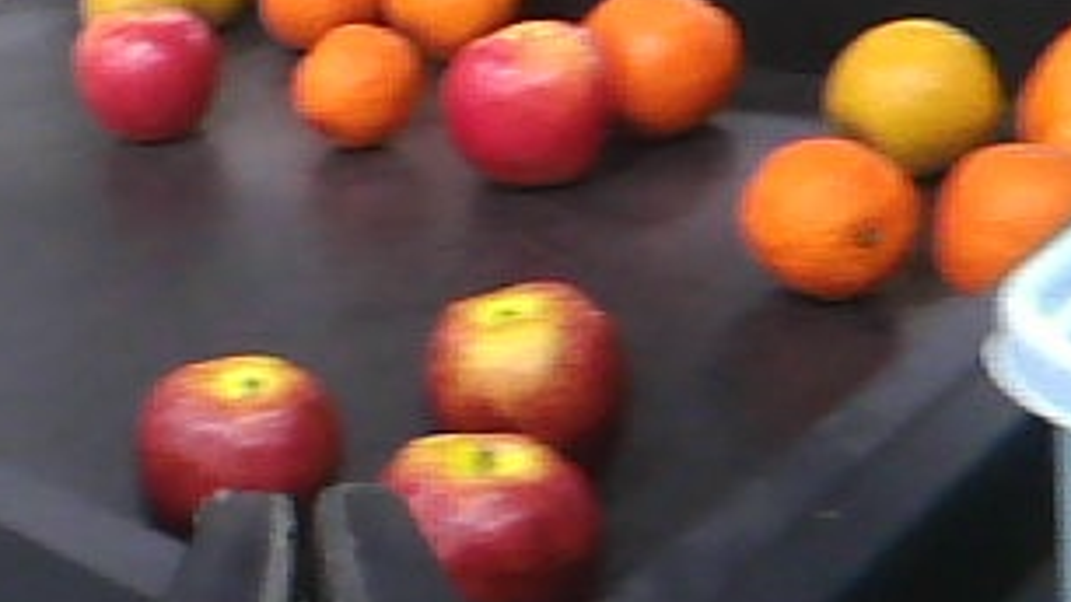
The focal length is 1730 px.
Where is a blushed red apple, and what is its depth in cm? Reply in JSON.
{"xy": [246, 418], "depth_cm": 60.4}
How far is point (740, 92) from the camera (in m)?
1.10
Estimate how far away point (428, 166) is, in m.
1.05
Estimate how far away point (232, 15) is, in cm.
141.5
